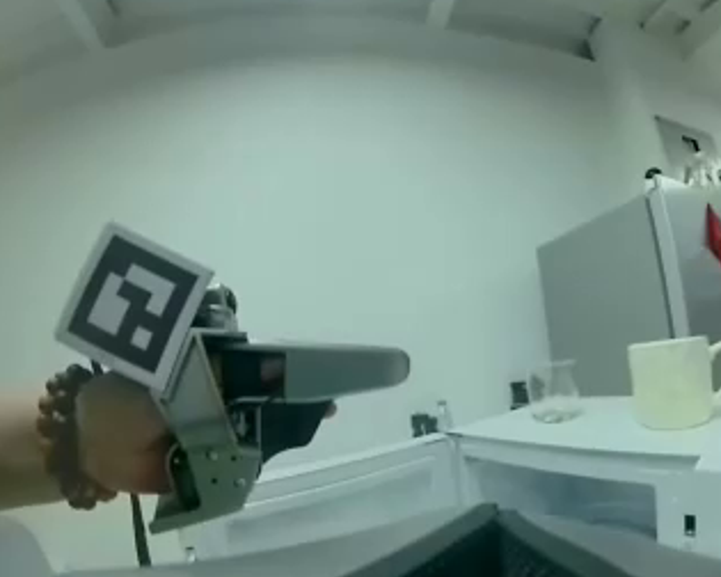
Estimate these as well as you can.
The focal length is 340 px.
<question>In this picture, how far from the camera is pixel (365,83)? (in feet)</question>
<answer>4.7 ft.</answer>
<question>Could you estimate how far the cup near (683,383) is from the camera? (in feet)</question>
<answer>0.7 ft.</answer>
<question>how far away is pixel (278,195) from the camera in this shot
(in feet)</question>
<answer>4.3 ft.</answer>
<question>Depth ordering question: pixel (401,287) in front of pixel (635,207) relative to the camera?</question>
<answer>Nope.</answer>
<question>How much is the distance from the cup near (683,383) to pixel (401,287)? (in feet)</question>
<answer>3.3 ft.</answer>
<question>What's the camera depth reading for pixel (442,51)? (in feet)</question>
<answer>4.9 ft.</answer>
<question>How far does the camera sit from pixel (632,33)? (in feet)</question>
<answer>4.3 ft.</answer>
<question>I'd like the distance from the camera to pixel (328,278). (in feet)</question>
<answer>4.0 ft.</answer>
